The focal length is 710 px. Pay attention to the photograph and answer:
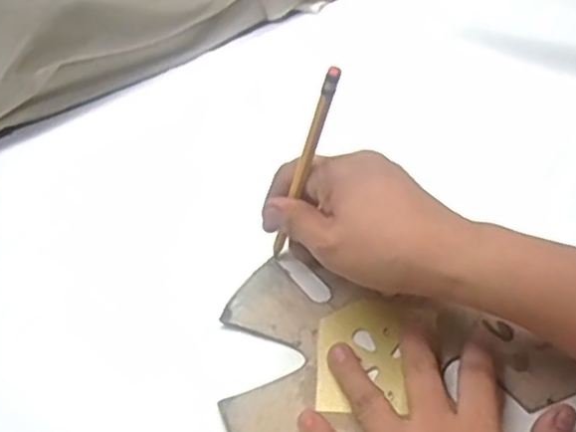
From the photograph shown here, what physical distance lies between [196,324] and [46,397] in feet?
0.340

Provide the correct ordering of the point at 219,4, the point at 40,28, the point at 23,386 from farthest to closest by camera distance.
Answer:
the point at 219,4 > the point at 40,28 > the point at 23,386

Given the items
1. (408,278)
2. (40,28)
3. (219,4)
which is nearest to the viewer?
(408,278)

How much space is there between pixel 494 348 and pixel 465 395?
5.3 centimetres

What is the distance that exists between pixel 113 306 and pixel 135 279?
0.025 meters

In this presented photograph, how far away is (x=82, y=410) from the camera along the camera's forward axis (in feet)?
1.478

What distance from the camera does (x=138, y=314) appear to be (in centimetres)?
49.7

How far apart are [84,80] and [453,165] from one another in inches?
12.08

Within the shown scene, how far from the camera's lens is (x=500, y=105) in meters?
0.578

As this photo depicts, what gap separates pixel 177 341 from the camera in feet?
1.587

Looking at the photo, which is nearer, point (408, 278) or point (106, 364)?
point (408, 278)

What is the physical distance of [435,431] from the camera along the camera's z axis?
1.170ft

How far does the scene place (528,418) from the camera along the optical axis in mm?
388

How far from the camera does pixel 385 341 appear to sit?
424 millimetres

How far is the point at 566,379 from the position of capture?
0.398m

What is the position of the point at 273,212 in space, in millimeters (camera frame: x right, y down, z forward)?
(-9, -2, 422)

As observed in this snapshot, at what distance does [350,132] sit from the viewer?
1.953 feet

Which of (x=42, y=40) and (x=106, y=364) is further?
(x=42, y=40)

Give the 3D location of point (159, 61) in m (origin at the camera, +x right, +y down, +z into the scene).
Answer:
(-0.105, -0.127, 0.592)

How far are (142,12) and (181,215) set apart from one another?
0.163 m

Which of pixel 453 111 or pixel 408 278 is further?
pixel 453 111

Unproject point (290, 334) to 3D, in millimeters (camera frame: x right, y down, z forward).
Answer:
(2, 72, 434)
